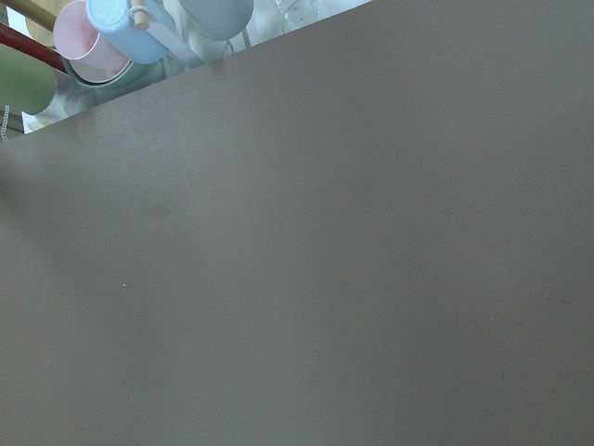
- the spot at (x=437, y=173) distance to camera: 41 cm.
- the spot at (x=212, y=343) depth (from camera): 47 cm.
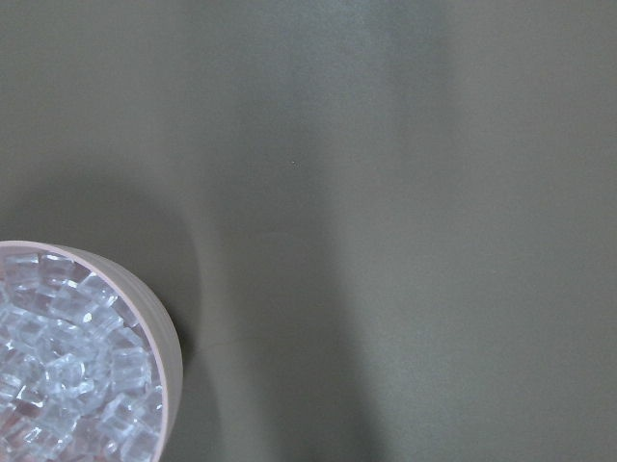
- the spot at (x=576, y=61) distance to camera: 32 cm.
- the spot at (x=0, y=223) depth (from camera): 39 cm.
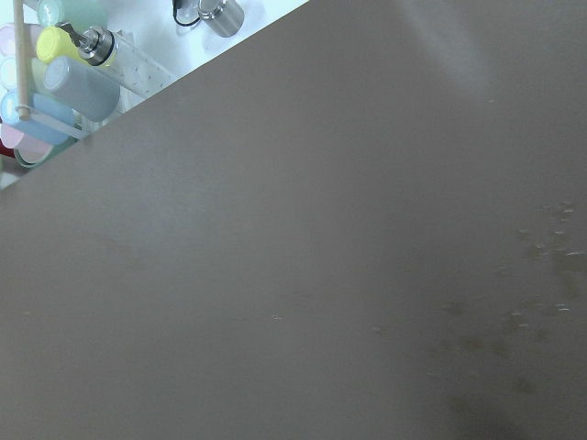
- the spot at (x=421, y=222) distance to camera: 40 cm.
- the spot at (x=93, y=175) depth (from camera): 61 cm.
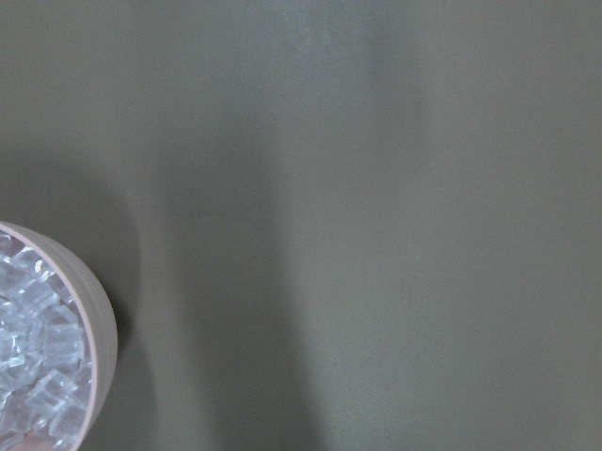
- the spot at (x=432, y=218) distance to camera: 35 cm.
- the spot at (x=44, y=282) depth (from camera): 31 cm.
